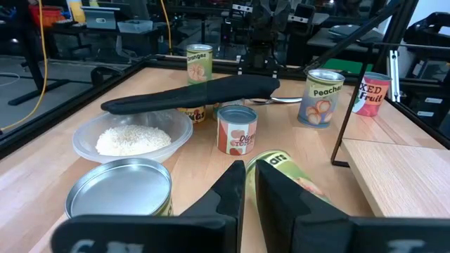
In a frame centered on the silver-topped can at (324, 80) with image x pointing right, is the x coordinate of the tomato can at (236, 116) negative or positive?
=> negative
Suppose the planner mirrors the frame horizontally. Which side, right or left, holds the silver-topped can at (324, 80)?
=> left
